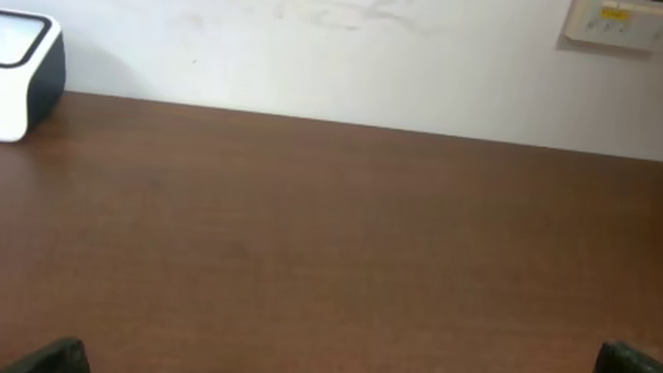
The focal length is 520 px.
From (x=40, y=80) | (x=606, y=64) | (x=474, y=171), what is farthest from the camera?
(x=606, y=64)

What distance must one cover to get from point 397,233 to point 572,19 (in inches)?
14.27

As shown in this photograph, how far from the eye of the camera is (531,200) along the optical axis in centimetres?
54.4

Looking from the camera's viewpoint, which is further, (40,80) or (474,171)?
(474,171)

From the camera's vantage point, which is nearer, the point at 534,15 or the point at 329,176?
the point at 329,176

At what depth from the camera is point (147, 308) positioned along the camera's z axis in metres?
0.330

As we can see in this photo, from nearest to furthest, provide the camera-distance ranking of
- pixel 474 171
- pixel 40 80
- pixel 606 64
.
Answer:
1. pixel 40 80
2. pixel 474 171
3. pixel 606 64

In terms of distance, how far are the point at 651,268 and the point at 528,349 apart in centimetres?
19.7

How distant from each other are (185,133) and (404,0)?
0.926 feet

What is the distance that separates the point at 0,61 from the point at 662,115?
76.8cm

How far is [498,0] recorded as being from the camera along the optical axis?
58.4 centimetres

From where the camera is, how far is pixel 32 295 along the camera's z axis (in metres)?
0.324

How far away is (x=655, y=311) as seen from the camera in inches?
16.17

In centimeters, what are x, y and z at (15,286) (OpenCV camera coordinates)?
(-20.0, 6.3, 32.9)

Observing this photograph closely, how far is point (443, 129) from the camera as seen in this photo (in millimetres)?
659

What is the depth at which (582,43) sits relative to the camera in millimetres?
617

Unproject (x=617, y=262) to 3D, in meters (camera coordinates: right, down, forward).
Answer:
(0.260, 0.069, 0.465)

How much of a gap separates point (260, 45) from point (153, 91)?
13.8 centimetres

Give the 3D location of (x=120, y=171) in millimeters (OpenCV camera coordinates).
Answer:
(-189, -14, 464)

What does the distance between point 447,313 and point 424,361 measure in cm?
5.2

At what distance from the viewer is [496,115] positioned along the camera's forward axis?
25.78 inches

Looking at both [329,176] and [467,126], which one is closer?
[329,176]

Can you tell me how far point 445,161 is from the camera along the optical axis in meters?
0.590
